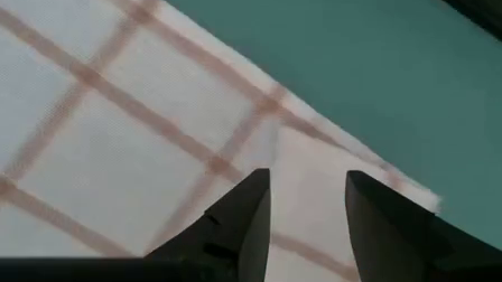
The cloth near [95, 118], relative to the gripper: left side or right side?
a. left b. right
a.
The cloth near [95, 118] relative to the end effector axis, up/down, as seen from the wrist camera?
0.1 inches up.
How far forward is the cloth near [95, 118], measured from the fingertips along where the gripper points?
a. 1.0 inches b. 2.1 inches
b.
